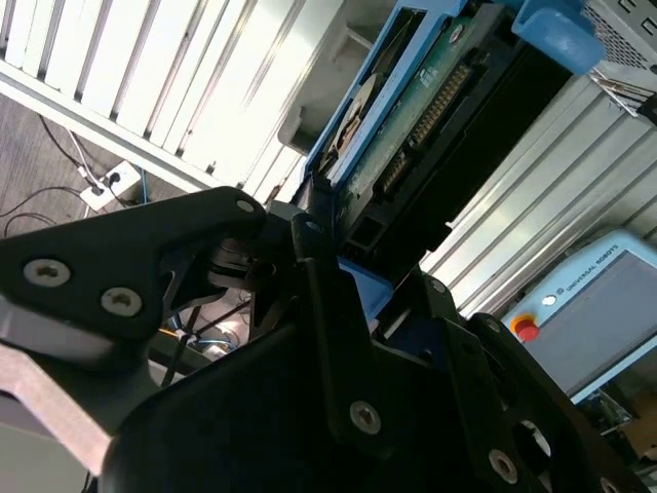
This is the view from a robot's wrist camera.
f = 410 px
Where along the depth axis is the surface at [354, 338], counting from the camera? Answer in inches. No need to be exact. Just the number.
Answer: 3
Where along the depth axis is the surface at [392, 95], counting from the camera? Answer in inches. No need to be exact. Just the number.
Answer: 6
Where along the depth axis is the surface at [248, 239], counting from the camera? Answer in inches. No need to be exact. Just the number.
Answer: 4
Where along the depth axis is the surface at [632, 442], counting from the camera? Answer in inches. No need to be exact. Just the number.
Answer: 74
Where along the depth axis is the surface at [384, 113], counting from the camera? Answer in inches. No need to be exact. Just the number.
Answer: 6
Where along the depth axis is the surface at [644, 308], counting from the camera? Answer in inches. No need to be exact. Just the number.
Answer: 22
